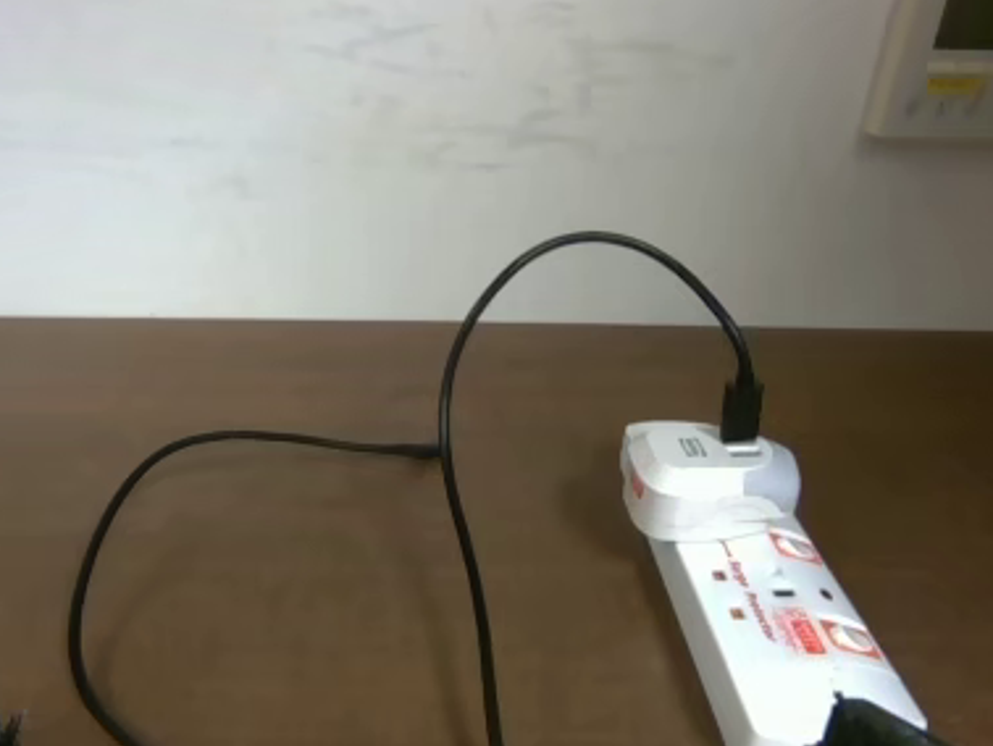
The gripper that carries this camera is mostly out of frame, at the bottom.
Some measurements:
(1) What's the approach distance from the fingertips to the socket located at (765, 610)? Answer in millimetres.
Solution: 198 millimetres.
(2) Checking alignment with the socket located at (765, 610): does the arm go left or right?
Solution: Right.
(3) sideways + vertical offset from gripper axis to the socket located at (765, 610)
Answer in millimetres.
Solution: Right 133 millimetres / down 130 millimetres.
